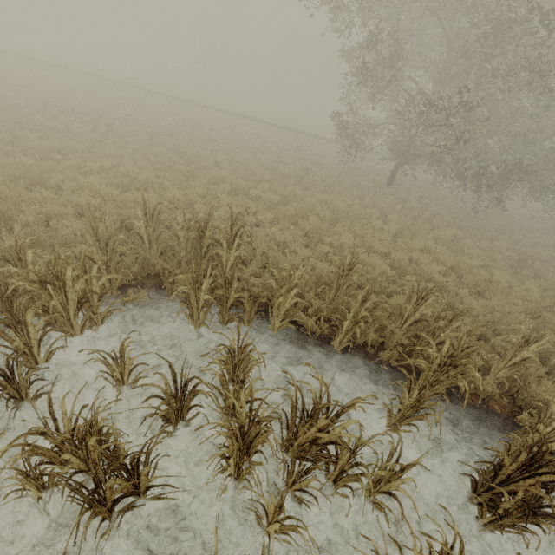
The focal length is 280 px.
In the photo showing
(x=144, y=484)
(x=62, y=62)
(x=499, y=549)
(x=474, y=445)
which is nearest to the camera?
(x=144, y=484)

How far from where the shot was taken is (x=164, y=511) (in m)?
3.42

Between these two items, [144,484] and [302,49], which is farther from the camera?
[302,49]

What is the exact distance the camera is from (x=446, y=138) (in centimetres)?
1216

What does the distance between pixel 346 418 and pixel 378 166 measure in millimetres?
26158

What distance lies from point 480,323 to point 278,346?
16.7 feet

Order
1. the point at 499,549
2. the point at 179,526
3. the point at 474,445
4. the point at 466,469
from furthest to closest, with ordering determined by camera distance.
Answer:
1. the point at 474,445
2. the point at 466,469
3. the point at 499,549
4. the point at 179,526

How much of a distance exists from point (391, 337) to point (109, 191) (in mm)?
8397

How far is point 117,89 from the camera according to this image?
89.8 ft

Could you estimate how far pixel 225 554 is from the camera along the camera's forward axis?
3.24 meters

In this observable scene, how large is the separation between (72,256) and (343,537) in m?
6.67

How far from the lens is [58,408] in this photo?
13.0 feet

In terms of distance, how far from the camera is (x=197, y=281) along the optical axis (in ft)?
14.6

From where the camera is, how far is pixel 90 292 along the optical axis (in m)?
4.19

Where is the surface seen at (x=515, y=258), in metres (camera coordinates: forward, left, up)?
(11.93, -10.23, 0.80)

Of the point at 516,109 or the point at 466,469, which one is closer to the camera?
the point at 466,469

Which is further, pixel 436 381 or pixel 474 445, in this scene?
pixel 474 445

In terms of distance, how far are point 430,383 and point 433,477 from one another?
1.40 m

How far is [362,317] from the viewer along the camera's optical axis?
5.32 metres

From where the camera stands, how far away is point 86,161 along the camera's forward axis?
9812mm

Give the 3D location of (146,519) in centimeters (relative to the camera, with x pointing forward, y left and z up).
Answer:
(333, 156, -291)

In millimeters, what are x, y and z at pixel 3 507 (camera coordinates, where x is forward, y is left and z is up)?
(3127, 3083, -2594)
